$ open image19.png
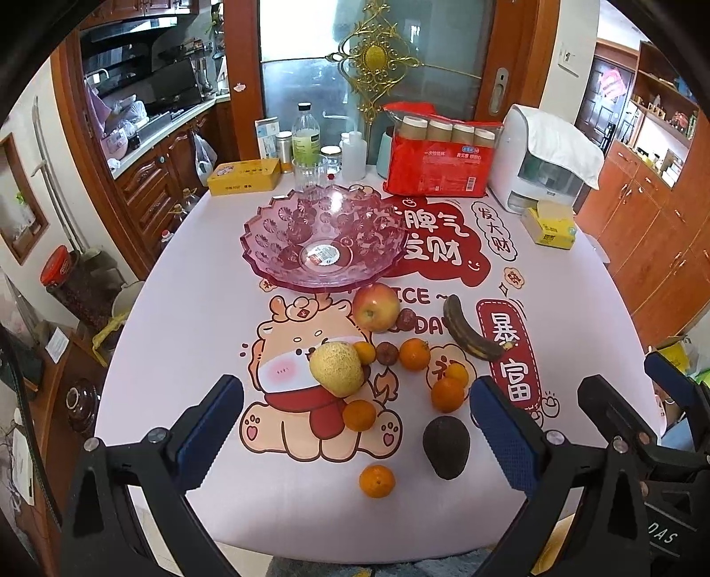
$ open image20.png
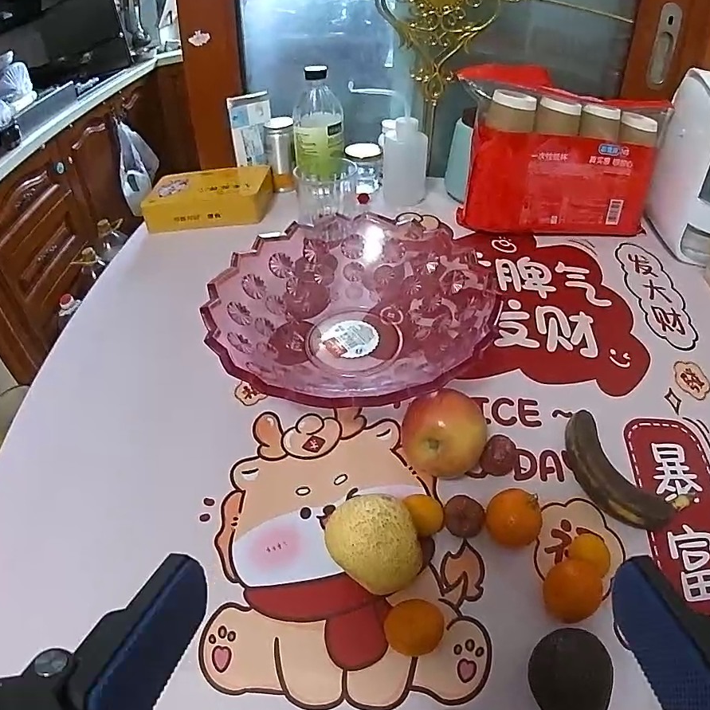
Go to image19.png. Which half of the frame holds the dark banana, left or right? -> right
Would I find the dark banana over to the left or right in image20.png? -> right
